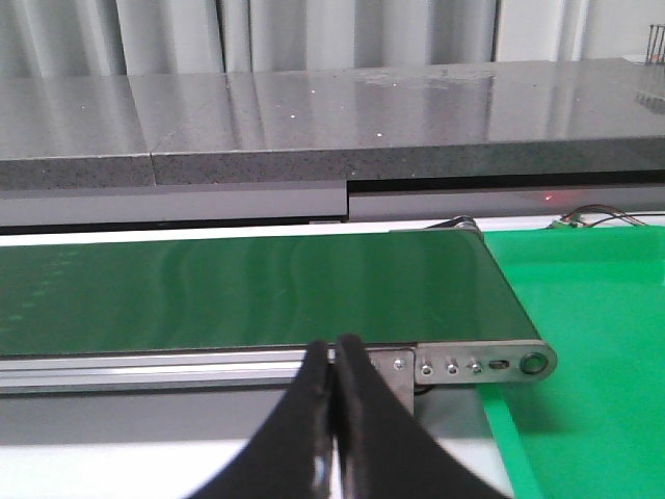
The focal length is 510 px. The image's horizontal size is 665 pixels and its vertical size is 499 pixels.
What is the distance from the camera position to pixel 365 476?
65 mm

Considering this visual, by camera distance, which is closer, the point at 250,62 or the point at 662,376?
the point at 662,376

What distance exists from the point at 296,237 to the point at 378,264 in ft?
0.27

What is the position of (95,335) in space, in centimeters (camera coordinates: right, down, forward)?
(-14.6, 6.1, 32.1)

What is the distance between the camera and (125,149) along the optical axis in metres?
0.60

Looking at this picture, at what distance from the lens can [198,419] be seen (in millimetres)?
347

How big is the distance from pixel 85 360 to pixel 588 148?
53.1cm

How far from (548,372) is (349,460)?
0.834 ft

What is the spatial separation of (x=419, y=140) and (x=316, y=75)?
20.73 inches

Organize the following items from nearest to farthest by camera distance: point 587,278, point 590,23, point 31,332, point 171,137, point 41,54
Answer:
point 31,332, point 587,278, point 171,137, point 590,23, point 41,54

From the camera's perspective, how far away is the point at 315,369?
96 mm

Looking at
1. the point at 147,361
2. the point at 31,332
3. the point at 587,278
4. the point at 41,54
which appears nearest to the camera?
the point at 147,361

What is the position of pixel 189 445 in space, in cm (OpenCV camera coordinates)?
(-8.9, 13.2, 32.8)

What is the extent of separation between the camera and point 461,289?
1.150 feet

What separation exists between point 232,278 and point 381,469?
1.051 ft

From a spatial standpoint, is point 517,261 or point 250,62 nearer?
point 517,261

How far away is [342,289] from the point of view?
14.10 inches

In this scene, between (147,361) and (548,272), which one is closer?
(147,361)

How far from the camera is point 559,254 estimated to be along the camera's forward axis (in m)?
0.50

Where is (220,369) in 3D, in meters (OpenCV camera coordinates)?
(-0.064, 0.078, 0.302)

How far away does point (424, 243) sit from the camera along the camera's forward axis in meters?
0.41

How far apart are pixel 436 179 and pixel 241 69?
729 mm

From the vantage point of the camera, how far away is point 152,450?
12.77 inches
